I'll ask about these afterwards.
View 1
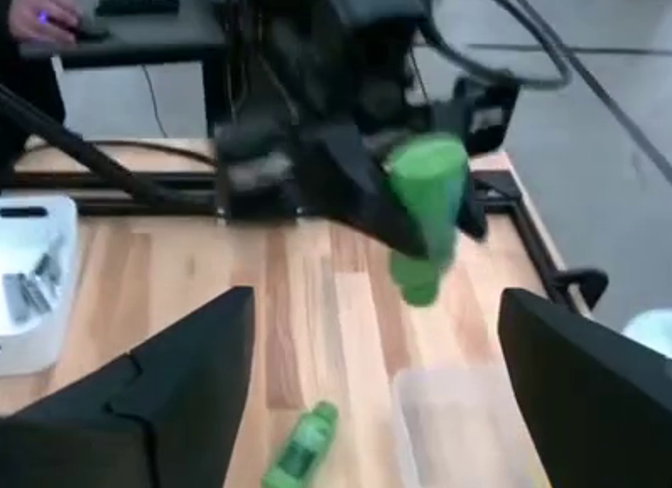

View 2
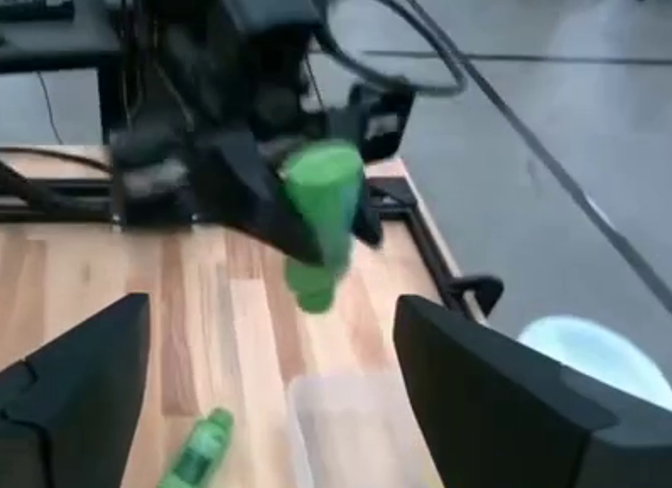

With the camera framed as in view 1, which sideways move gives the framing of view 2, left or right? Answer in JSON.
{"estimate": "right"}

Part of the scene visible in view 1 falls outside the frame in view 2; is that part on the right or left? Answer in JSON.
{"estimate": "left"}

